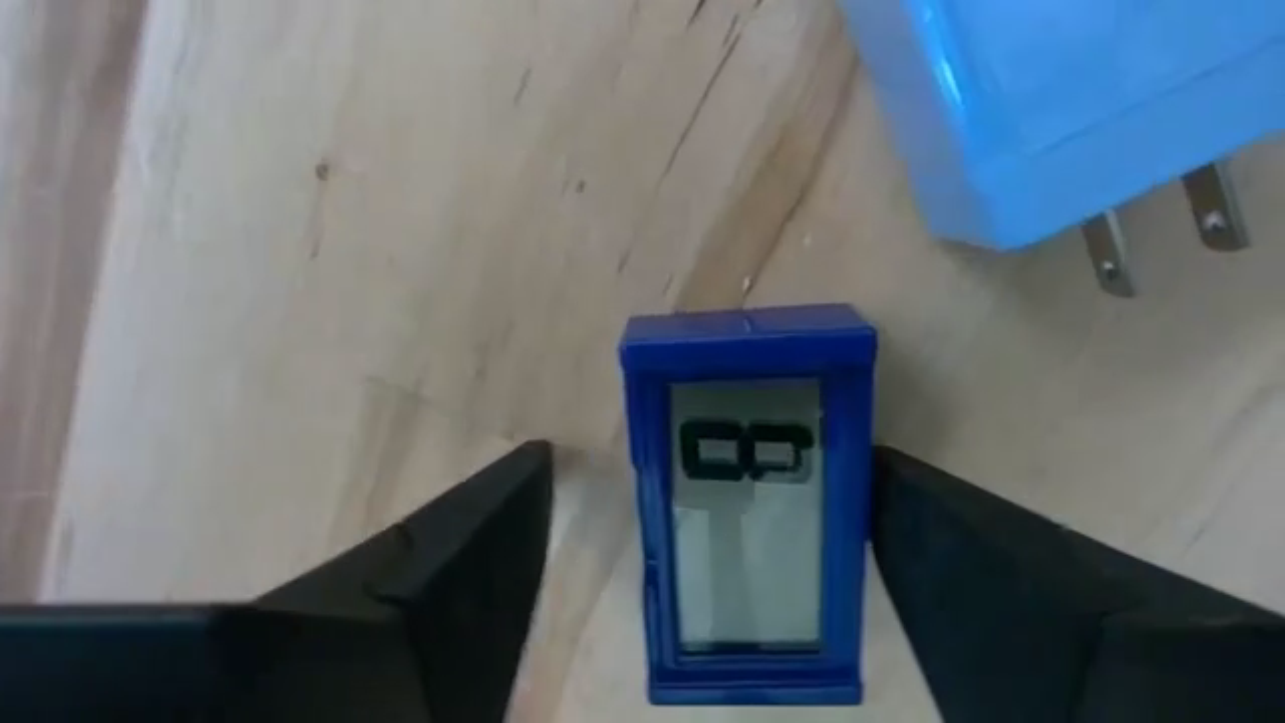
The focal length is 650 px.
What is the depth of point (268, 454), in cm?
11.1
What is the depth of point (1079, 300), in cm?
9.4
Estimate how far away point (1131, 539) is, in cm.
10.4
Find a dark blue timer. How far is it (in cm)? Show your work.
Position in the image: (747, 380)
Edges: (639, 505), (868, 505)
Apparent span = 868 - 639 = 229 px
Real span ≈ 3.2 cm
Distance from the camera = focal length × real span / apparent span = 650 × 3.2 / 229 = 9.1 cm
